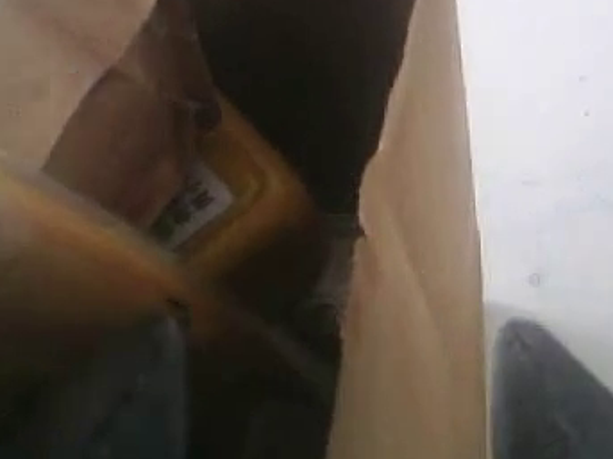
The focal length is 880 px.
Report the depth value at the surface at (497,209). No need to be exact. Spell it out. -> forty-five centimetres
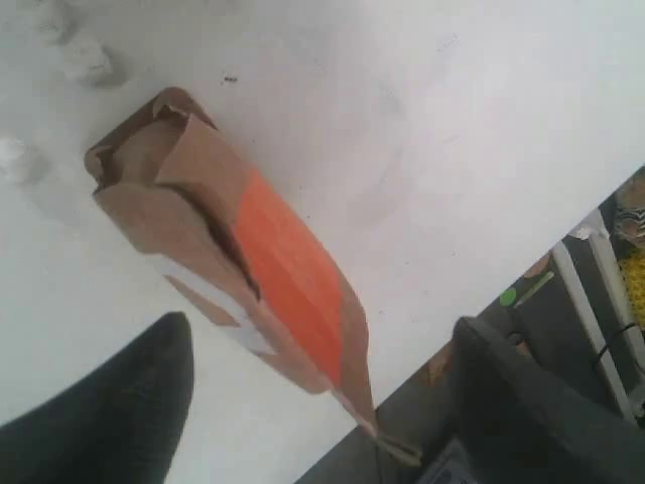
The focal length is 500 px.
Report the depth value at the surface at (155,335). No need to be exact. Spell it out. -> ten centimetres
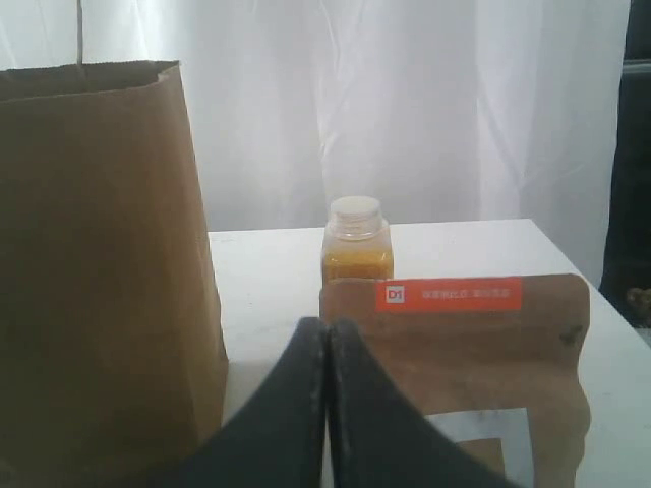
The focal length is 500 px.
Report the depth value at the brown orange-labelled pouch near (458,356). No need to be exact. Spell it out. -> twenty-three centimetres
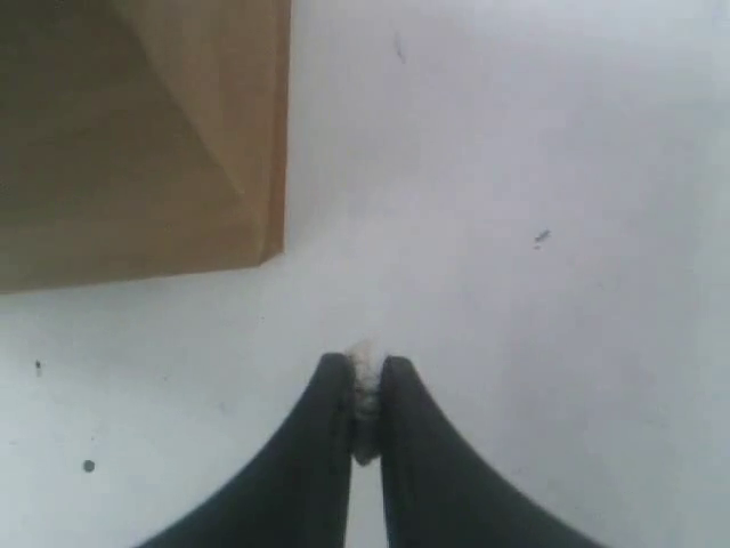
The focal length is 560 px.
Report the depth value at the surface at (624,327). No need to be exact. Spell it out. -> twenty-five centimetres
